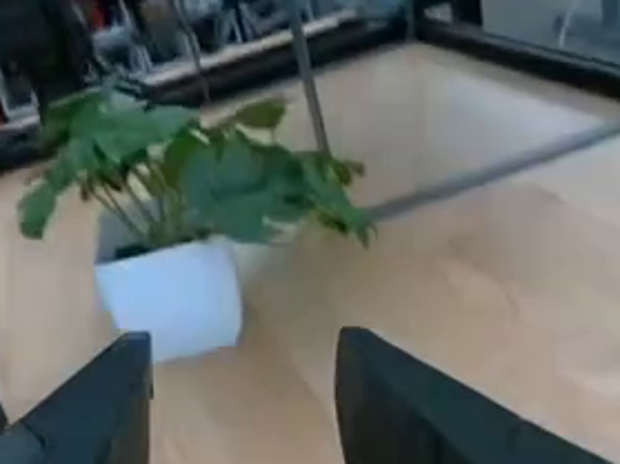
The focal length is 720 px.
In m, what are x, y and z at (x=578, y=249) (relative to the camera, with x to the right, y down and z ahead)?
(0.133, 0.009, 0.398)

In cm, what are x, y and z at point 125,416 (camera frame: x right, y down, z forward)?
(-2.0, 2.0, 7.5)

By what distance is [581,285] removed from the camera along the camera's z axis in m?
0.371

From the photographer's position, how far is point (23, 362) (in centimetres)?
38.4

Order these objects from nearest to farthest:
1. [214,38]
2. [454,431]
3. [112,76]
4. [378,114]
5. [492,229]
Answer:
[454,431] < [492,229] < [378,114] < [112,76] < [214,38]

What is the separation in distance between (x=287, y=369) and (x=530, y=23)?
10.401 feet

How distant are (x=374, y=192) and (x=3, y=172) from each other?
38.9 cm

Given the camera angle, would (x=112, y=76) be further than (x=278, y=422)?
Yes

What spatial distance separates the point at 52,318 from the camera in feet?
1.384

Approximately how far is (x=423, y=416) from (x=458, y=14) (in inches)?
30.28

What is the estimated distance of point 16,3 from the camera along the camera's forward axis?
0.608 meters

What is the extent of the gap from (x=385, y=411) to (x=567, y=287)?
0.304 metres

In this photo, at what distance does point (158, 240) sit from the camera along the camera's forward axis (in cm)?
35.6

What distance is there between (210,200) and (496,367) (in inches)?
5.63

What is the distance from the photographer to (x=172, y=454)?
0.309 meters

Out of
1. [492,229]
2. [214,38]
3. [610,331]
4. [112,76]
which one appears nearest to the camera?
[610,331]

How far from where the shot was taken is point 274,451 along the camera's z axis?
30.3 cm

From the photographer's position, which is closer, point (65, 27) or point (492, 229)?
point (492, 229)

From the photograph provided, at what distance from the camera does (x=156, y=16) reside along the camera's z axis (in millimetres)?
2201

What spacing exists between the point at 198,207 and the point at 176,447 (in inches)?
4.21

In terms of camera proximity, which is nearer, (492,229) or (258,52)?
(492,229)

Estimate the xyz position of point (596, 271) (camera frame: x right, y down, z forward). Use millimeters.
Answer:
(134, 19, 379)

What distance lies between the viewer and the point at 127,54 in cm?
222.3
